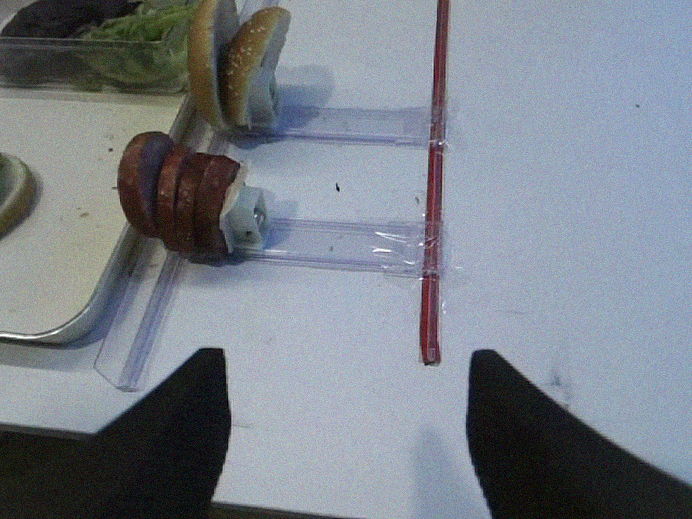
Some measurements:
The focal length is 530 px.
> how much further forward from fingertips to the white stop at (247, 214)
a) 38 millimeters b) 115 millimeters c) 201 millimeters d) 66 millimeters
c)
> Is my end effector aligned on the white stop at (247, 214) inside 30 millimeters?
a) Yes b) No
b)
